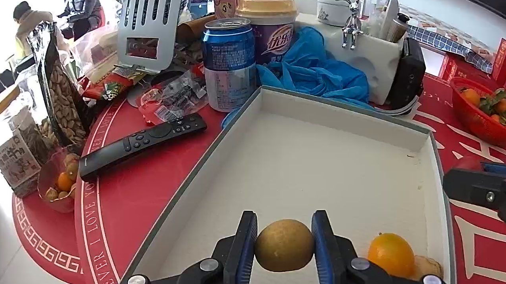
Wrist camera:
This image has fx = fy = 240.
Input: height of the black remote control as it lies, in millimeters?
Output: 21 mm
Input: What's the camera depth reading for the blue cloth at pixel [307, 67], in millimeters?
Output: 312 mm
